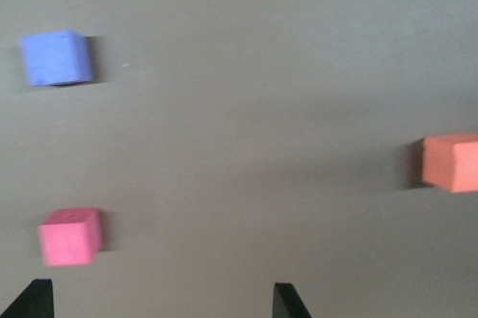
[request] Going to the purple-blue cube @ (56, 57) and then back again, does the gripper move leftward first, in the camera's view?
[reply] yes
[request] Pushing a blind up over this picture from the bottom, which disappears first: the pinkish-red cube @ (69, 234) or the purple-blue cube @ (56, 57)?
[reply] the pinkish-red cube
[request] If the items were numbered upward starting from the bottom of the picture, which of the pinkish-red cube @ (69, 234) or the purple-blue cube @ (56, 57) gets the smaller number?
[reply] the pinkish-red cube
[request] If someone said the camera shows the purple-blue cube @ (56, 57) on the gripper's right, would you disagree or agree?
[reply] disagree
